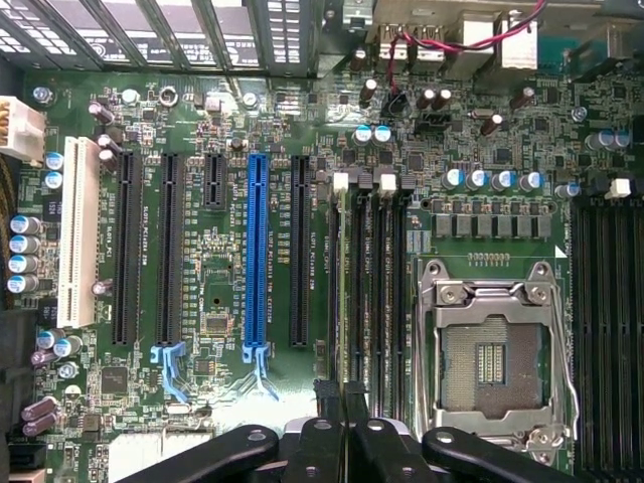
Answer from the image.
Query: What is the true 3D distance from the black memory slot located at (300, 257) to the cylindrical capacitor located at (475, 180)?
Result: 94 mm.
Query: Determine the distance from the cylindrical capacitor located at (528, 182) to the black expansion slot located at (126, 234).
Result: 197 mm.
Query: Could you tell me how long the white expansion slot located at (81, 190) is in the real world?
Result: 85 mm.
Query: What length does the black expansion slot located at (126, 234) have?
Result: 89 mm.
